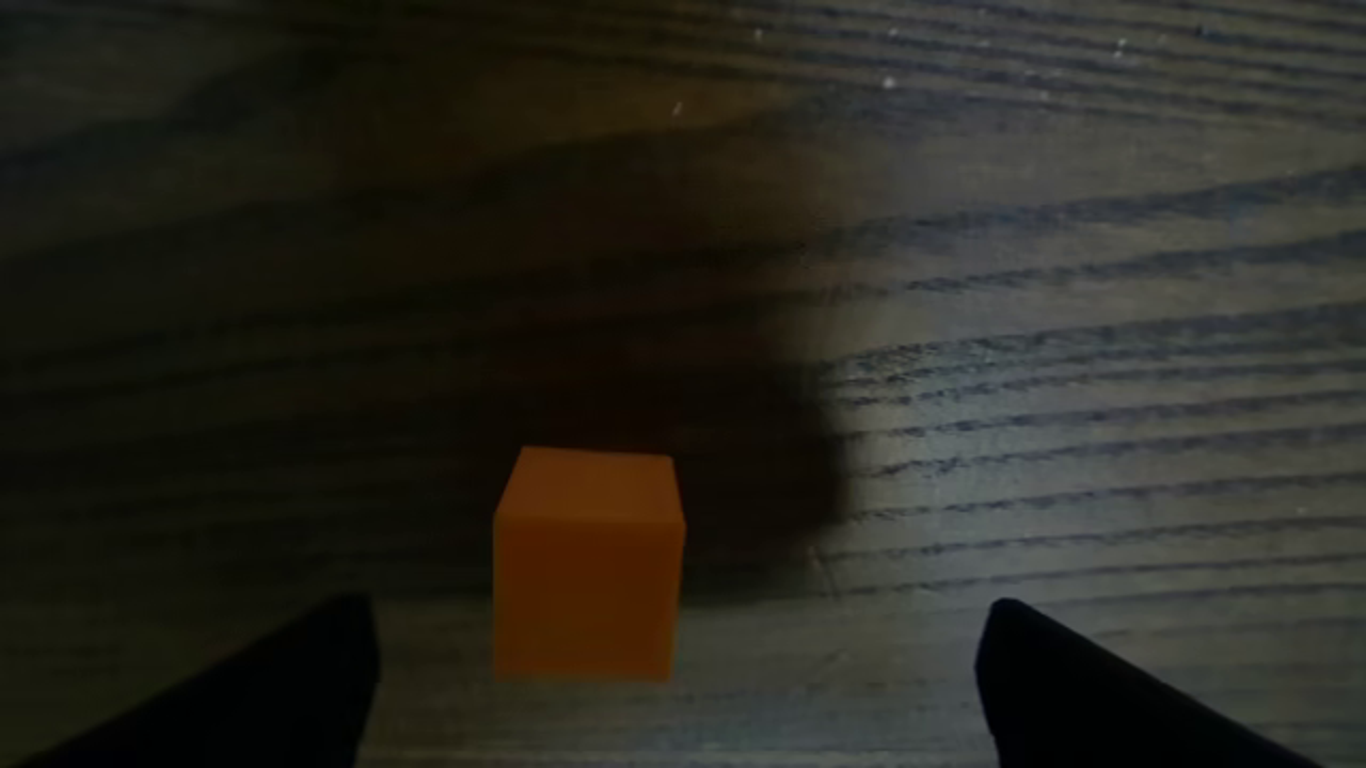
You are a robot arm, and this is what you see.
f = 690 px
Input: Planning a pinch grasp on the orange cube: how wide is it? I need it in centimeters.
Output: 2.5
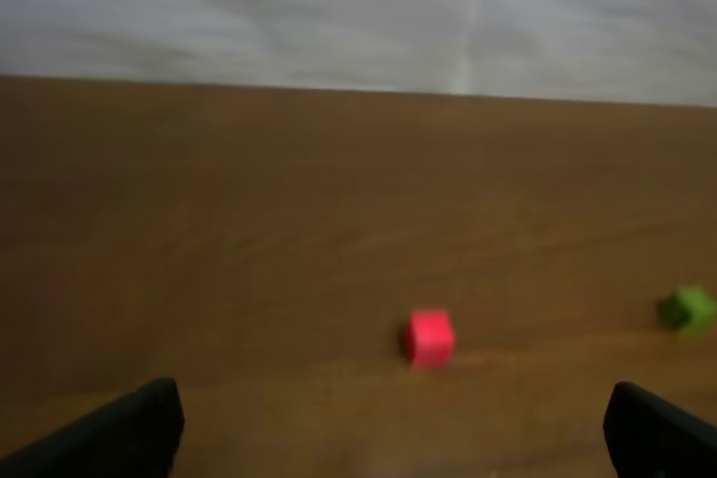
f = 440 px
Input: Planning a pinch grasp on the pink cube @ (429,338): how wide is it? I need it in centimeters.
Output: 3.0
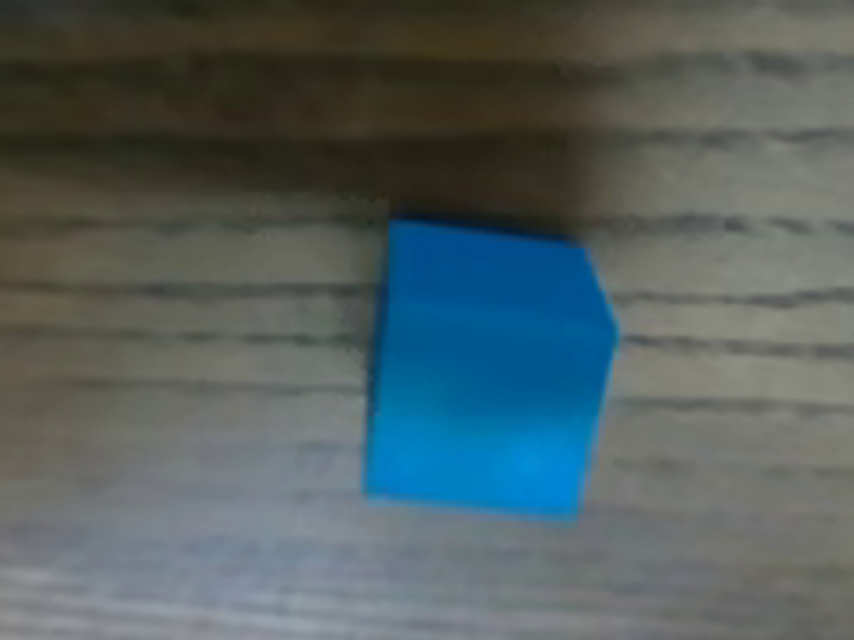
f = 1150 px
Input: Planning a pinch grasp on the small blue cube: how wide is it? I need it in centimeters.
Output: 2.7
